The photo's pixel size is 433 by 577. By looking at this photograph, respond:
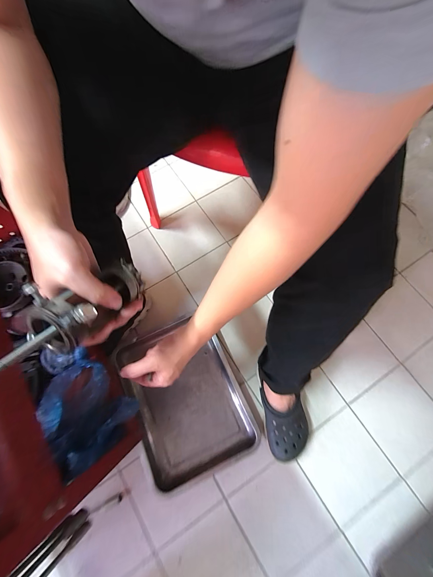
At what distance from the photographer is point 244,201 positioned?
0.82 metres

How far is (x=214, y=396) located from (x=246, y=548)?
1.074 feet

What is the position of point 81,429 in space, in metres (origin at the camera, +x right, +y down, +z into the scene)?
(-0.280, 0.291, 0.488)

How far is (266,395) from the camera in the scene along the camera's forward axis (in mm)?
583

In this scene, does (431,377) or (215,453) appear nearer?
(215,453)

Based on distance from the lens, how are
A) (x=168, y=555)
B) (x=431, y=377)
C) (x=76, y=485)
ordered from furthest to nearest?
1. (x=431, y=377)
2. (x=168, y=555)
3. (x=76, y=485)

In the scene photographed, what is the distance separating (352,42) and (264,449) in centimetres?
71.5

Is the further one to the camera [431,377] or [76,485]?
[431,377]

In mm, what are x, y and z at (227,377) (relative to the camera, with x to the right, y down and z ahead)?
(30, 253, 667)

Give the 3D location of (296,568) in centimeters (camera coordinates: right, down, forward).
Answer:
(17.6, 61.6, 51.8)

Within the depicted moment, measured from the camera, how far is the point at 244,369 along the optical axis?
67.6 centimetres

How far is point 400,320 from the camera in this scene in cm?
69.1

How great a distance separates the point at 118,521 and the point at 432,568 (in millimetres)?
707

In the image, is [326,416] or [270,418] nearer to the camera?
[270,418]

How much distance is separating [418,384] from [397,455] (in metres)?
0.20

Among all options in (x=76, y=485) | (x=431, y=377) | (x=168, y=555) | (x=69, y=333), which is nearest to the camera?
(x=69, y=333)

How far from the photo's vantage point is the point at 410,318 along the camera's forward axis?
0.70 metres

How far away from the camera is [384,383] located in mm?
656

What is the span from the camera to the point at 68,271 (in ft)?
0.69

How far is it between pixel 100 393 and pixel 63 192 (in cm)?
43.7

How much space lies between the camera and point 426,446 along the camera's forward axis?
0.60 metres

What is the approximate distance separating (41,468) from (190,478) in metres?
0.39

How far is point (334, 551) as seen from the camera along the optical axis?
1.752 ft
